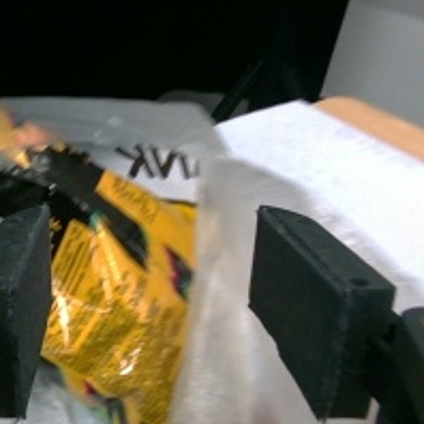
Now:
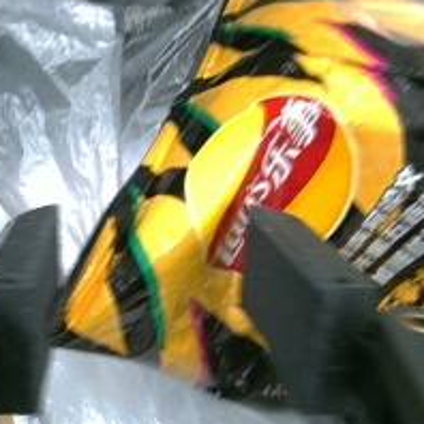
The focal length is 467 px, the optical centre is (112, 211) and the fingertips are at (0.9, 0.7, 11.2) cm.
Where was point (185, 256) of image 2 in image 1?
out of view
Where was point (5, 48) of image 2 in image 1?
out of view
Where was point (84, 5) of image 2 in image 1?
out of view
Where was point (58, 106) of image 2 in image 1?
out of view
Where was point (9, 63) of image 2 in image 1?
out of view
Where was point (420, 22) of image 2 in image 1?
[3, 138]
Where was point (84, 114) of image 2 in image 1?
out of view
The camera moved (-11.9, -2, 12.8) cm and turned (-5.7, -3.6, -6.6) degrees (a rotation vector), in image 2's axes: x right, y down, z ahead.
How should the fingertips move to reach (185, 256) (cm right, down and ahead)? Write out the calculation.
Same point in image 1: out of view, so can't triangulate
Estimated depth ~ 10.0 cm
Right of the camera = (x - centre x) * depth / focal length = (185 - 112) * 10.0 / 467 = 1.6 cm
Down from the camera = (y - centre y) * depth / focal length = (256 - 211) * 10.0 / 467 = 1.0 cm
Offset = (right, down, depth) - fingertips = (1.6, 1.0, 10.0) - (0.9, 0.7, 11.2) = (0.7, 0.3, -1.2) cm
Is that point where the fingertips would close? yes
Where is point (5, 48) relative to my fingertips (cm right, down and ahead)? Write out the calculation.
Same point in image 1: out of view, so can't triangulate
Estimated depth ~ 14.7 cm
Right of the camera = (x - centre x) * depth / focal length = (5 - 112) * 14.7 / 467 = -3.4 cm
Down from the camera = (y - centre y) * depth / focal length = (48 - 211) * 14.7 / 467 = -5.1 cm
Offset = (right, down, depth) - fingertips = (-3.4, -5.1, 14.7) - (0.9, 0.7, 11.2) = (-4.3, -5.8, 3.5) cm
Is that point where the fingertips would close? no
